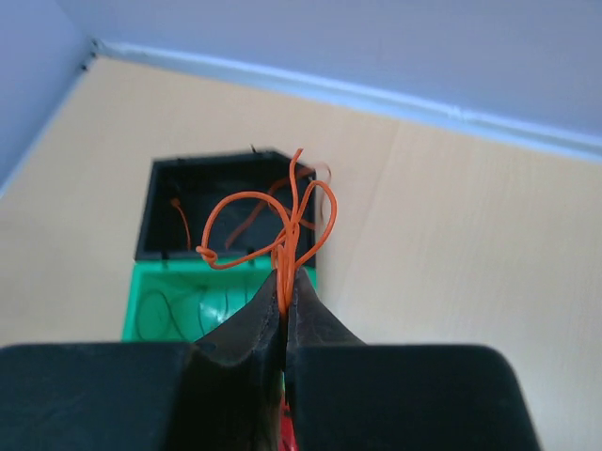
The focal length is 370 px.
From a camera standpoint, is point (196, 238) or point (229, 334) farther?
point (196, 238)

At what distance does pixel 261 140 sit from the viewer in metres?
0.50

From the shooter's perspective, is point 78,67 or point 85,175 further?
point 78,67

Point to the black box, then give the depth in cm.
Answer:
(202, 201), 46.7 cm

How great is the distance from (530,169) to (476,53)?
14.7cm

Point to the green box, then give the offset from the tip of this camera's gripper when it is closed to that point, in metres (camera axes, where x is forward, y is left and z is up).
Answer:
(180, 304), offset (0.272, 0.134, -0.068)

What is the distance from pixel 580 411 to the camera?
33.7 centimetres

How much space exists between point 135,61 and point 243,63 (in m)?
0.19

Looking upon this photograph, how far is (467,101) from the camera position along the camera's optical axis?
46.2 centimetres

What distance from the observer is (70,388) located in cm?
3.2

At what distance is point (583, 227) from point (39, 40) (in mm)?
785

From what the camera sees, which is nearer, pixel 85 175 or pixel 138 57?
pixel 85 175

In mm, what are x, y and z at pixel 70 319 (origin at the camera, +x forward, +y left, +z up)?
(443, 280, -111)

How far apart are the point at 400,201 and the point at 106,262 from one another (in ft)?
1.21

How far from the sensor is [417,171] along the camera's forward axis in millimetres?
449

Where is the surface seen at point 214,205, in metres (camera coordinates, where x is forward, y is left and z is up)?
(0.465, 0.110, 0.029)

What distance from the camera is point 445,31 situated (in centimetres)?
38.6

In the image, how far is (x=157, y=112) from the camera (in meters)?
0.54

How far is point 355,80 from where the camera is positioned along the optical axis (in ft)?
1.65
